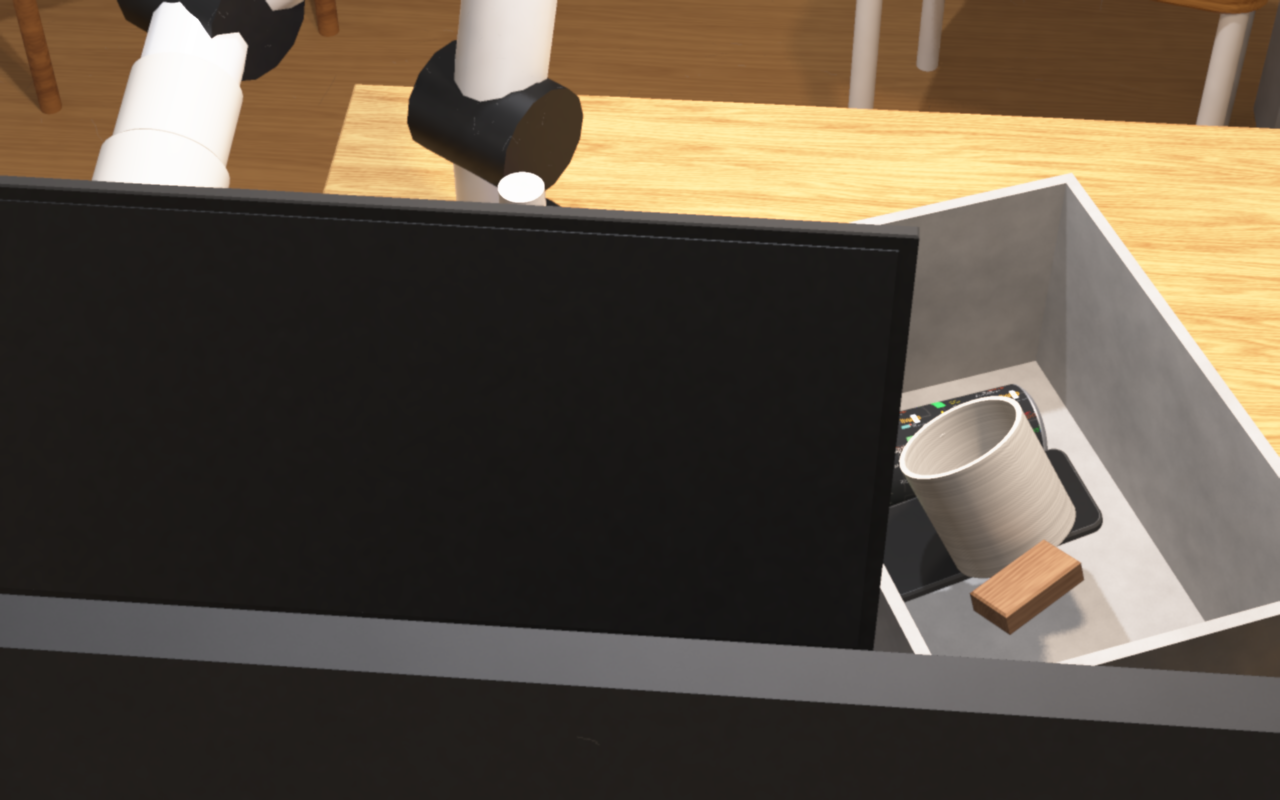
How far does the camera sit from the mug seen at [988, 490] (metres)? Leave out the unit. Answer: 1.27
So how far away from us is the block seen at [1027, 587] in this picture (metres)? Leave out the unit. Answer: 1.25
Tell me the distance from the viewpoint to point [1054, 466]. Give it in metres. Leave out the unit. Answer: 1.38
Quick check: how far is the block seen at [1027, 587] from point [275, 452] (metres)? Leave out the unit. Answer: 0.44
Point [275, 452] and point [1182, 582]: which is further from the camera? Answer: point [1182, 582]
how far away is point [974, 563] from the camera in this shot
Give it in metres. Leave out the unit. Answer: 1.30
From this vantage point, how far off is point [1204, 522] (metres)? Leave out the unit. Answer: 1.37
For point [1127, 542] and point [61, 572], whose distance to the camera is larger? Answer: point [1127, 542]
